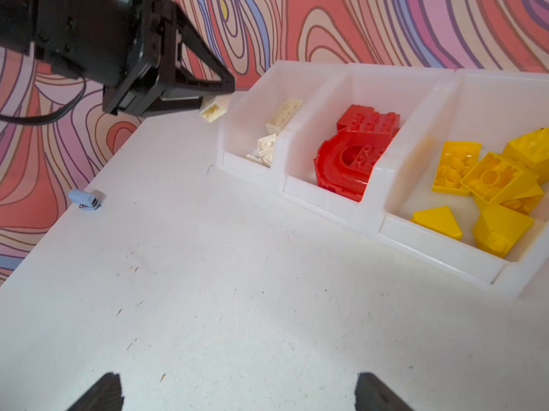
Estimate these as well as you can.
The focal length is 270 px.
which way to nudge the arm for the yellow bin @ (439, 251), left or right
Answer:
right
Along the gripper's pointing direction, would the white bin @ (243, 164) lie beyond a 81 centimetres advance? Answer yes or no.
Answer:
no
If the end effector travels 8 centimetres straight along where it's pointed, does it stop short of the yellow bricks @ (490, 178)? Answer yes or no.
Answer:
yes
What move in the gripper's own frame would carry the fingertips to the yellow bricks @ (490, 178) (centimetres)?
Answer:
22.7 centimetres to the right, 2.2 centimetres up and 17.7 centimetres forward
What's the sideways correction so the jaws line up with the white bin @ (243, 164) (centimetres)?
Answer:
0.7 centimetres to the right
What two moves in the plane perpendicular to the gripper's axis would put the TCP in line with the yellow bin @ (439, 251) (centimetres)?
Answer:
17.7 centimetres to the right and 3.0 centimetres down
